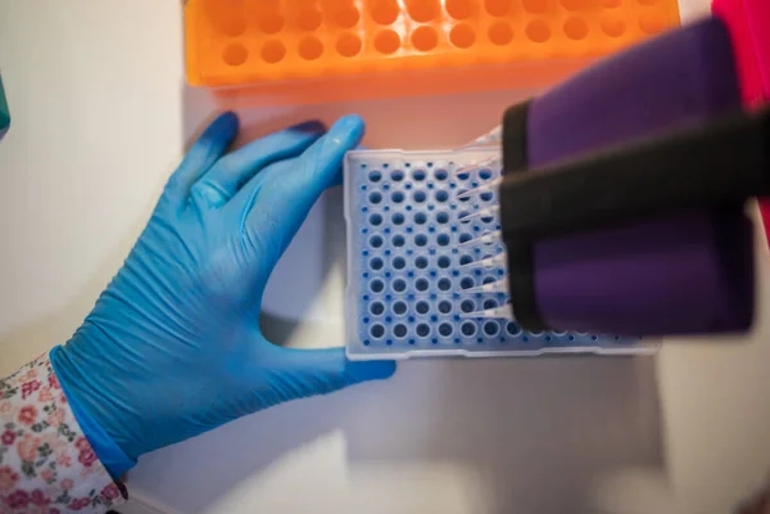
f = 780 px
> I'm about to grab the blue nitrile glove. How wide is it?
Probably around 11.5 cm.
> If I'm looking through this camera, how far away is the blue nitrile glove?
Its depth is about 31.9 cm.
